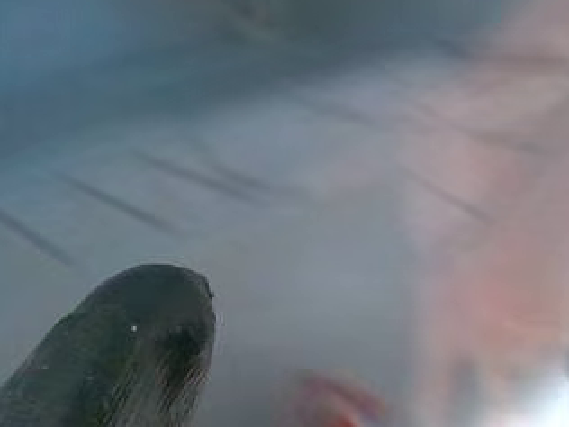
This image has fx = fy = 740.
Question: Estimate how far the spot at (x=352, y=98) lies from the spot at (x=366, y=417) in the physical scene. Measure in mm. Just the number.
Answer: 173

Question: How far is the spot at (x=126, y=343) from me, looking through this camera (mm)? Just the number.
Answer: 76

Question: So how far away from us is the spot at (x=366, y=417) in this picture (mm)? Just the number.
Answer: 397

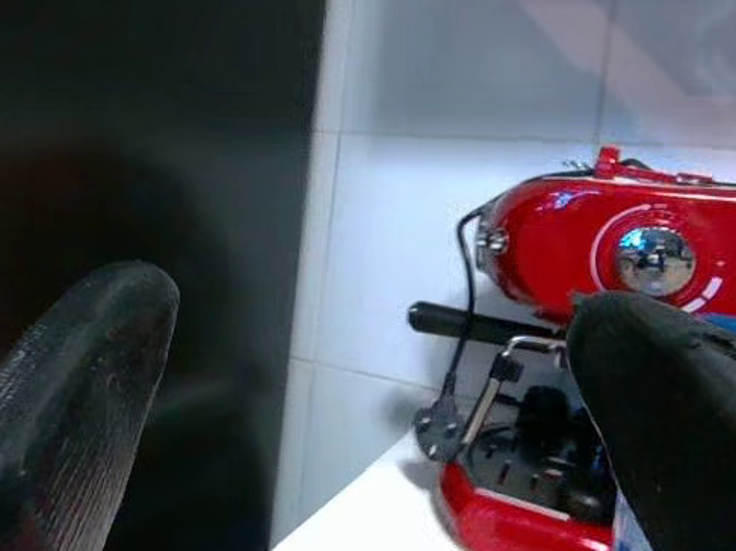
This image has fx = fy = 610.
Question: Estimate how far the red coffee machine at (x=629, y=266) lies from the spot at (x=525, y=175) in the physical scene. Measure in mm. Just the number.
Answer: 247

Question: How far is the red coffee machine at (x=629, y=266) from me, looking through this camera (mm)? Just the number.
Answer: 415

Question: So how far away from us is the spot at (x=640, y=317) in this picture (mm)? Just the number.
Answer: 88

